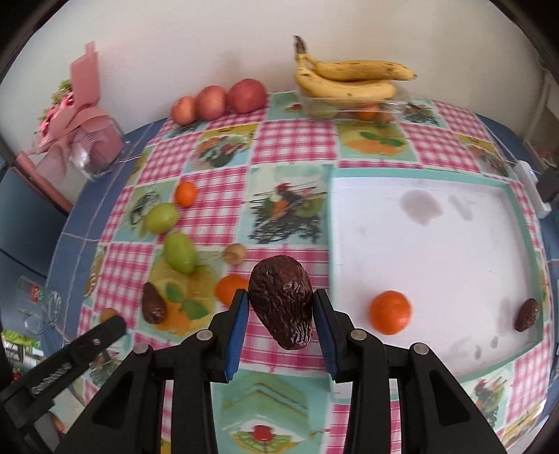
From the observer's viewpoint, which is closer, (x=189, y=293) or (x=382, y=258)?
(x=382, y=258)

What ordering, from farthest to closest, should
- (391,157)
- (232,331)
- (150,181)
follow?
(150,181)
(391,157)
(232,331)

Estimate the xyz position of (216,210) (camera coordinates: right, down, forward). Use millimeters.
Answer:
(-81, -38, 269)

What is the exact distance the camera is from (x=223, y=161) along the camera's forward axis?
0.306 meters

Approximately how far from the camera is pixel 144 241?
27.3 cm

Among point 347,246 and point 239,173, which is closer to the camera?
point 347,246

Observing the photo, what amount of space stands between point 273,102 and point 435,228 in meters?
0.375

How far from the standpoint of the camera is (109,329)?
116 mm

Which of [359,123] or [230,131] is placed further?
[230,131]

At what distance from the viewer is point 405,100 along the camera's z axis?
0.772 ft

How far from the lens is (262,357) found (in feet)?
0.591

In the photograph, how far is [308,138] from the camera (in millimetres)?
291

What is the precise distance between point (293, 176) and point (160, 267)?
0.209 m

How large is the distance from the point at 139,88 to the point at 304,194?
0.561 metres

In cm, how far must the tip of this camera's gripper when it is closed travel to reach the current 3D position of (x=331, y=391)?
11.0

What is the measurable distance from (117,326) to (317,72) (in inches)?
16.41

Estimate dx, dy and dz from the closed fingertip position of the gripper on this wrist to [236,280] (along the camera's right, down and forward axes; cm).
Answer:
(-3.9, 0.0, 6.0)

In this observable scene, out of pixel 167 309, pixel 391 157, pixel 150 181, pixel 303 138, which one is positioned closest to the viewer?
pixel 167 309

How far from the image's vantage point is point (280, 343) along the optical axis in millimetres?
115

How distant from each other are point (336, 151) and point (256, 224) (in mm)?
149

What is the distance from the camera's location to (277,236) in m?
0.235

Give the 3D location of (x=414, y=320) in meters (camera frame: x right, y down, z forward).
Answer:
(0.129, 0.076, 0.163)

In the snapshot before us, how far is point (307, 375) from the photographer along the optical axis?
6.52 inches

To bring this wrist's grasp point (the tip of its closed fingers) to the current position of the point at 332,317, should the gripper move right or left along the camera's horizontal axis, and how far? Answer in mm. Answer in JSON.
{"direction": "right", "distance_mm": 22}

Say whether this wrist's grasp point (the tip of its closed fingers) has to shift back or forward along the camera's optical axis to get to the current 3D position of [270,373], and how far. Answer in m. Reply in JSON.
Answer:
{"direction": "forward", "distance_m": 0.043}

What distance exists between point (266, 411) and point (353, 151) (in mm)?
322

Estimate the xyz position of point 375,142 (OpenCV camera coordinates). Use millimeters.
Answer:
(141, -143, 267)
